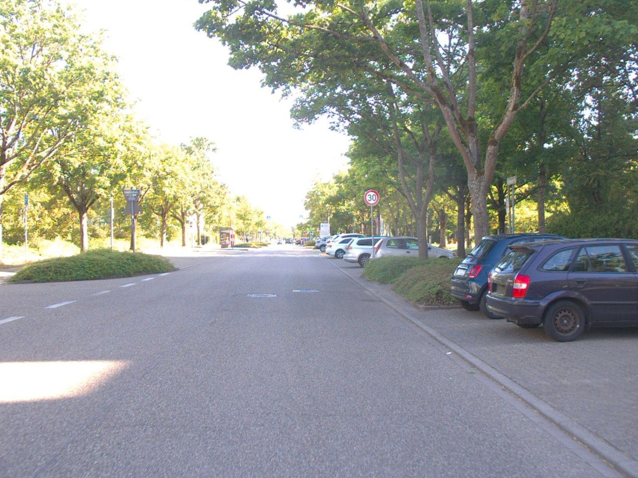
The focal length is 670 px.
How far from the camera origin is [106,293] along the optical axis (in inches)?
705

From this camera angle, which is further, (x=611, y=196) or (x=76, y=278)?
(x=611, y=196)

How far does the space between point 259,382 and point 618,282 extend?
5569mm

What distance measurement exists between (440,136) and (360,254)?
25.0 feet

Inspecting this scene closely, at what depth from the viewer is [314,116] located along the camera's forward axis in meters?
23.1

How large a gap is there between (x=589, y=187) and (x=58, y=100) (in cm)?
2337

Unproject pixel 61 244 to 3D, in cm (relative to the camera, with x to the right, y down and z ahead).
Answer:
(-1627, 35, 4203)

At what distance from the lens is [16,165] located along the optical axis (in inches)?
1286

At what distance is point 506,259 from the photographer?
10.7 metres

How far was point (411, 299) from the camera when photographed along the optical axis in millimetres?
15634

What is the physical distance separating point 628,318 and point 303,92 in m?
18.4

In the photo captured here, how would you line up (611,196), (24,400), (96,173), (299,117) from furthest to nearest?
(96,173)
(611,196)
(299,117)
(24,400)

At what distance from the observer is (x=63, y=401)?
19.8 ft

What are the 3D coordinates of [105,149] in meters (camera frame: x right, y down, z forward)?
(-9.81, -3.92, 30.57)

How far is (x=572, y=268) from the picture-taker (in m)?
9.54

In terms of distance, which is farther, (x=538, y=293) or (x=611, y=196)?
(x=611, y=196)

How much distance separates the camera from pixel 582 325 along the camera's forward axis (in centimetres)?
950

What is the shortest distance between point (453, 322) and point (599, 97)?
22752 mm

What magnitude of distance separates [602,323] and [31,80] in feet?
73.3

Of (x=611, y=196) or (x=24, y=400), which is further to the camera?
(x=611, y=196)

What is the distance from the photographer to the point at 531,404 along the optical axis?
6338 millimetres

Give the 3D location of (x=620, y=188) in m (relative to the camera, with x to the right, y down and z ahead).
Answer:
(13.06, -2.08, 28.83)

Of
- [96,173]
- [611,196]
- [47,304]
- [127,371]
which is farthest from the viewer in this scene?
[96,173]
